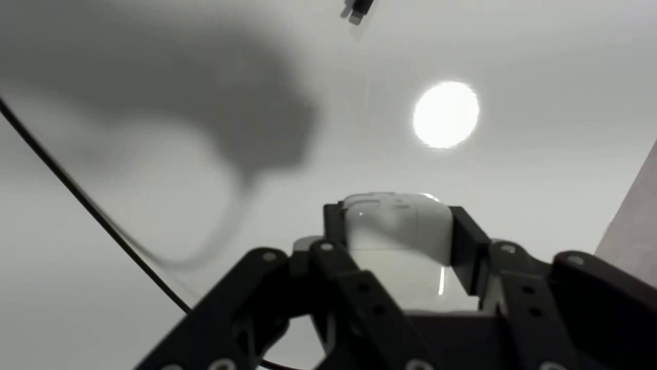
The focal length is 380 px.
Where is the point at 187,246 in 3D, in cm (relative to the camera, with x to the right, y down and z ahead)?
(-9.6, 4.1, 25.4)

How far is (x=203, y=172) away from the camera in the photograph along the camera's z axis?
23.3cm

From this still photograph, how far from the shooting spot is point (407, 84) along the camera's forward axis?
0.23 metres

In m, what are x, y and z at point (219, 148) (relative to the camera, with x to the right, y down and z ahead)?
(-0.067, -0.023, 0.228)

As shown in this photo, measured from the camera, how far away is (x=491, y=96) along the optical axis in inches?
9.72

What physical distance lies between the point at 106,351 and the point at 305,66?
0.25 metres

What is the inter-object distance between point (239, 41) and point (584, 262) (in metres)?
0.18

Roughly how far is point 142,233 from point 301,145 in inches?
4.62

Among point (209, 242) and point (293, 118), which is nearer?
point (293, 118)

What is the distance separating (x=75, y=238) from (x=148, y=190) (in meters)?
0.06

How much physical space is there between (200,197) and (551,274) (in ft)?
0.64

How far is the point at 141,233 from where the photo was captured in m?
0.24

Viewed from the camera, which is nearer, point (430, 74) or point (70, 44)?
point (70, 44)

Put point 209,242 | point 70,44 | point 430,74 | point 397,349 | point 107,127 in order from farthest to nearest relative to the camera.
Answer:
point 209,242 → point 430,74 → point 107,127 → point 70,44 → point 397,349

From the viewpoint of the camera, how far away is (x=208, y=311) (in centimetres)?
9.3

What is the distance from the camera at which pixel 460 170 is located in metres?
0.27

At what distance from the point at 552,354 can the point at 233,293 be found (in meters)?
0.07

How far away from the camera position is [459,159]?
0.866 ft

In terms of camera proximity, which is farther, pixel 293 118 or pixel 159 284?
pixel 159 284

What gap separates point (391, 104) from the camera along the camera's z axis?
236 mm

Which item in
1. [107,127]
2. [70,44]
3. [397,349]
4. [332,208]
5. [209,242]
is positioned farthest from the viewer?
[209,242]

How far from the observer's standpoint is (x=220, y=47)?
0.20 meters

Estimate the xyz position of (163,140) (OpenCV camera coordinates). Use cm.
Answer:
(-9.7, -2.7, 21.9)
